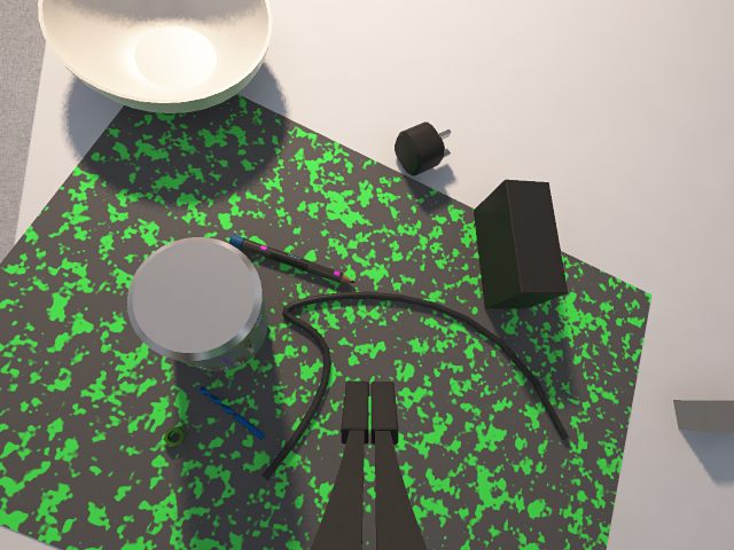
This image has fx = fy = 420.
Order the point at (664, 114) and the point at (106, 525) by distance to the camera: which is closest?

point at (106, 525)

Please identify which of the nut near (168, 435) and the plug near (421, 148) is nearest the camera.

nut

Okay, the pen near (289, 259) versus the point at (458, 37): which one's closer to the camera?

pen near (289, 259)

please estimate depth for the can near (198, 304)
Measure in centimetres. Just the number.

23.9

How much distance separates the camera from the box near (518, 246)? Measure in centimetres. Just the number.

34.2

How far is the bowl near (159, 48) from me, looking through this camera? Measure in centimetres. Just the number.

39.8

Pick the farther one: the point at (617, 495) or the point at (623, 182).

point at (623, 182)

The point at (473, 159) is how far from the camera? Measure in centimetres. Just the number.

43.8

